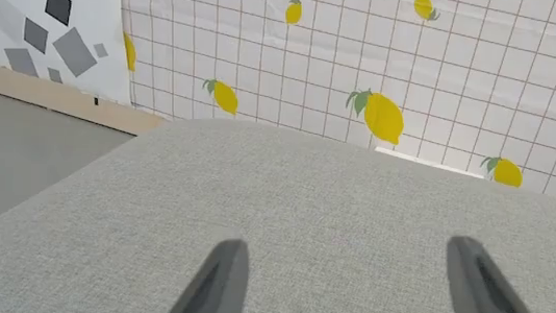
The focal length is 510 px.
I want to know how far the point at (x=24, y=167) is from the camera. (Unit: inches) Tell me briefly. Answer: Looking through the camera, the point at (x=24, y=167) is about 44.6 in away.
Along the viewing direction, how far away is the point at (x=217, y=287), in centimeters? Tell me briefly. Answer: The camera sees the point at (x=217, y=287) at a depth of 9.4 cm.
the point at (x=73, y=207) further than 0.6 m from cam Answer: No.
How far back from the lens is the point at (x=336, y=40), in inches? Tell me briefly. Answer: The point at (x=336, y=40) has a depth from the camera of 38.4 in.
